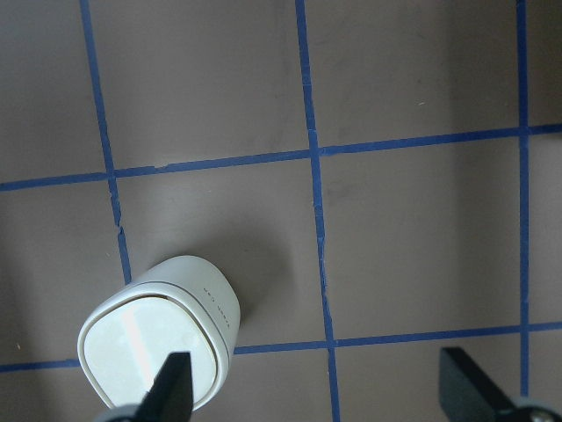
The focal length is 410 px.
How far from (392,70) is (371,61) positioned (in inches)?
1.00

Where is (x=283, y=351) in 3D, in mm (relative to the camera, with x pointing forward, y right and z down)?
(514, -4, 181)

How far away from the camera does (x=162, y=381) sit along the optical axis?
0.122 meters

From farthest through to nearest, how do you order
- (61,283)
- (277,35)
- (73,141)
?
(61,283) > (73,141) > (277,35)

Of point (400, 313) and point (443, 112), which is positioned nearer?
point (443, 112)

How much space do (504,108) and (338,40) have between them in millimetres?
200

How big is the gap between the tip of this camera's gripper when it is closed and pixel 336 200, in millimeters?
330

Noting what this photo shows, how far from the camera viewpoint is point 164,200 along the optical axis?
48.8 cm

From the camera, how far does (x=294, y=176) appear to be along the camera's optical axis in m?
0.476

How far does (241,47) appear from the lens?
454 mm

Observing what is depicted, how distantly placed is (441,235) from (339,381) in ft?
0.739

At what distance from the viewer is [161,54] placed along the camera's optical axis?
0.459 m

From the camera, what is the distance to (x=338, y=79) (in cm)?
45.5

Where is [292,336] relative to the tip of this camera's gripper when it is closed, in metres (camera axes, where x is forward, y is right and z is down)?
(0.351, -0.002, 0.101)

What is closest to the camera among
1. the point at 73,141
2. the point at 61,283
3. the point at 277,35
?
the point at 277,35

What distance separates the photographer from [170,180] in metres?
0.484

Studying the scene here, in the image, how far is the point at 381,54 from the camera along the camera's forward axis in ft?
1.471

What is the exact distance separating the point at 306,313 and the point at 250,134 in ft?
0.752

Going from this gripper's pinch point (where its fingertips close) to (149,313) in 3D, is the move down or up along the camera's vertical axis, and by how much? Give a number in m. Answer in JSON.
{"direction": "down", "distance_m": 0.036}

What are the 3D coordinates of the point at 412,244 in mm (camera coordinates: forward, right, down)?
(483, 150, 44)

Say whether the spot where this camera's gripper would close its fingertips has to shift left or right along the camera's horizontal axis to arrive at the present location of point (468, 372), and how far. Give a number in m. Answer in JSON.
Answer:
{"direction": "right", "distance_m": 0.046}

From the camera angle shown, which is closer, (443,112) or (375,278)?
(443,112)

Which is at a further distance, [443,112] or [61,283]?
[61,283]

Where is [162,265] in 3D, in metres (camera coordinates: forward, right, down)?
(0.465, -0.141, 0.065)

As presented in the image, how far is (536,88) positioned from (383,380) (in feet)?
1.276

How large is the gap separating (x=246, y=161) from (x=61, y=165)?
222 mm

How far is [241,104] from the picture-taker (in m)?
0.465
